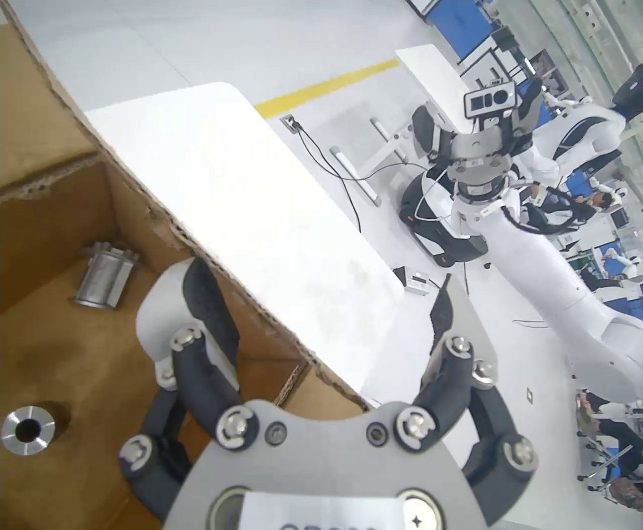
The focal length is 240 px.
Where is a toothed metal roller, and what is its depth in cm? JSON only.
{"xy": [104, 277], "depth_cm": 22.8}
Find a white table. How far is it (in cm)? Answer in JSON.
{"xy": [226, 175], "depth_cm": 39.5}
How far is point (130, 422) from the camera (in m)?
0.234
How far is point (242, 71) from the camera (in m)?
1.350
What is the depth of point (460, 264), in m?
2.035
